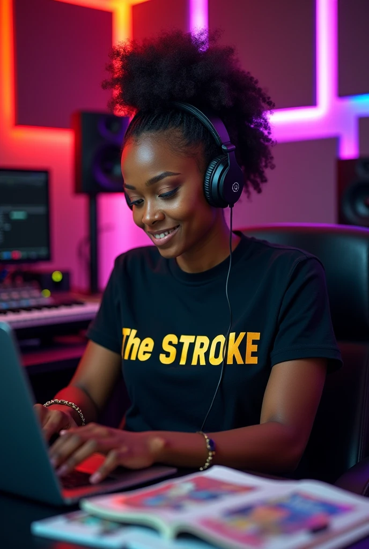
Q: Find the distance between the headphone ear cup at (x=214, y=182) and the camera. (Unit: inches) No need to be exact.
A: Around 69 in.
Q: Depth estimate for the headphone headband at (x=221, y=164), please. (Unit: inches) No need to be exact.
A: Its depth is about 69 in.
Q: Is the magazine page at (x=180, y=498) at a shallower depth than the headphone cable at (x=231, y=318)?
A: yes
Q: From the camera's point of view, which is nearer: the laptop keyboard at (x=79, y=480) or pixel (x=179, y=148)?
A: I'd say the laptop keyboard at (x=79, y=480).
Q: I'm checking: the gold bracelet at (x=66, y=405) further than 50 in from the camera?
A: yes
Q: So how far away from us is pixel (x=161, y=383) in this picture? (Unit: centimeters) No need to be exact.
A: Looks like 182 cm.
